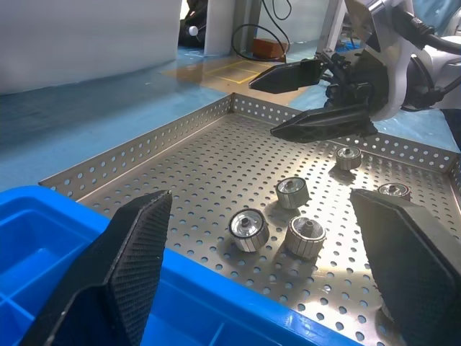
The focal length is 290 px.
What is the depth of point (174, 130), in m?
0.447
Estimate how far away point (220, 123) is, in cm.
54.2
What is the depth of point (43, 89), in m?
0.588
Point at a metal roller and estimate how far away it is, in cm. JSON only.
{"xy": [248, 228], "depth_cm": 27.2}
